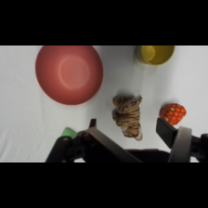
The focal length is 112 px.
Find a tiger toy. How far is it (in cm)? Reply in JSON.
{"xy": [127, 116], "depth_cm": 31.2}
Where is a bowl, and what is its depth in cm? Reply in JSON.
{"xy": [70, 73], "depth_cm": 33.8}
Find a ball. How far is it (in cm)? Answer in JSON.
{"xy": [172, 113], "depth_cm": 31.8}
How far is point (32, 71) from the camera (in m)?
0.34
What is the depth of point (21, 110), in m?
0.36
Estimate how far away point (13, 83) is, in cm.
34.5
